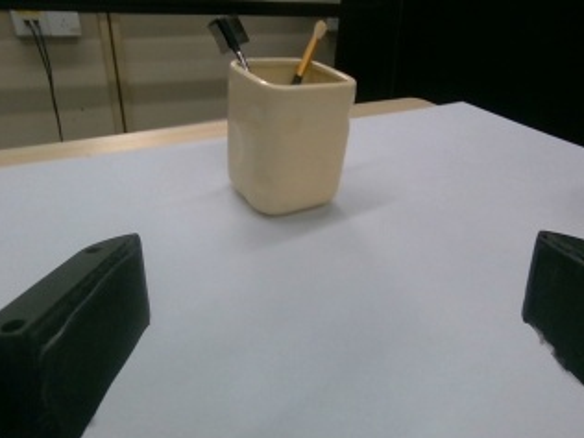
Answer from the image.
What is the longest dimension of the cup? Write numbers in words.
fourteen centimetres

